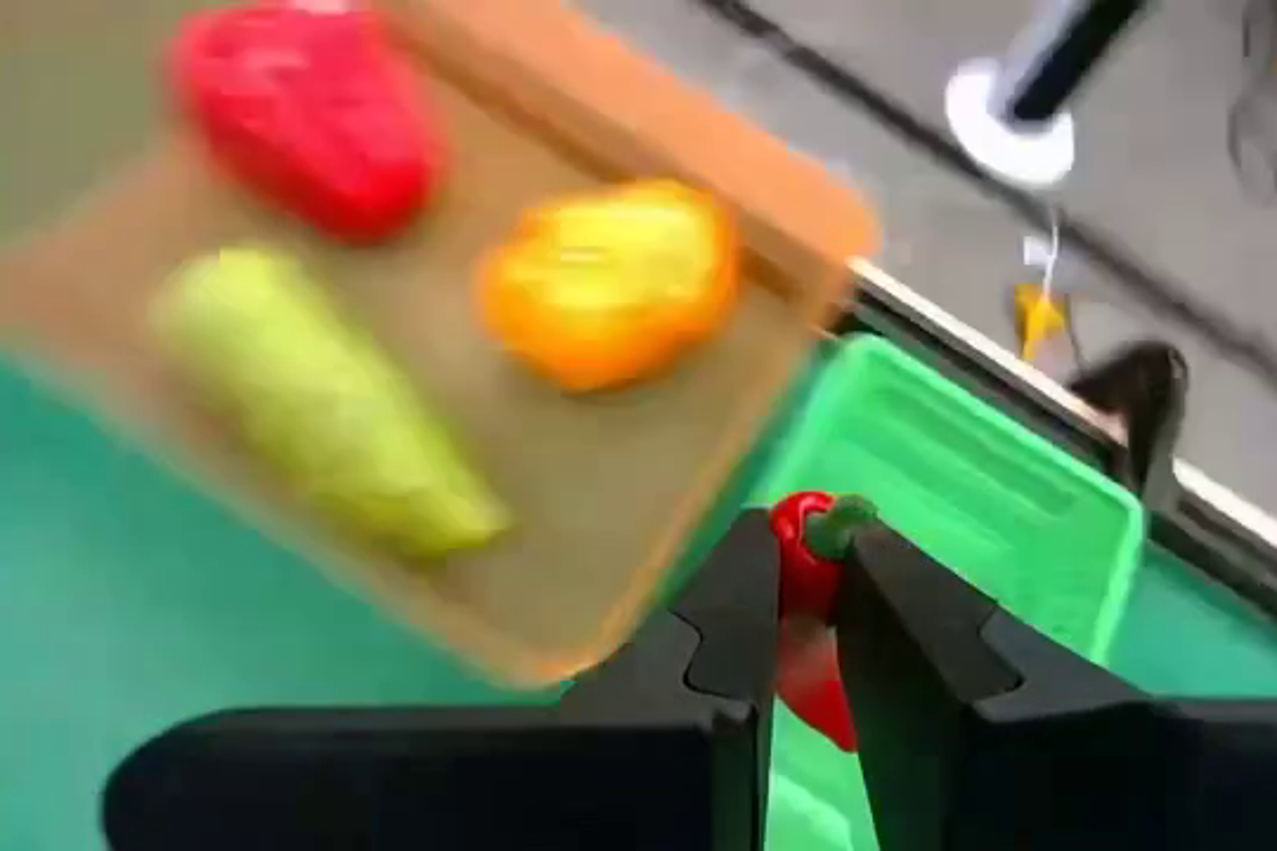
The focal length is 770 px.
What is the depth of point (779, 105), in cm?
151.6
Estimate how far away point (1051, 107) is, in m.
1.645
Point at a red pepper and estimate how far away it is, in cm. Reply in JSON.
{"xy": [289, 79], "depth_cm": 23.9}
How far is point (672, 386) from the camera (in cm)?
29.5
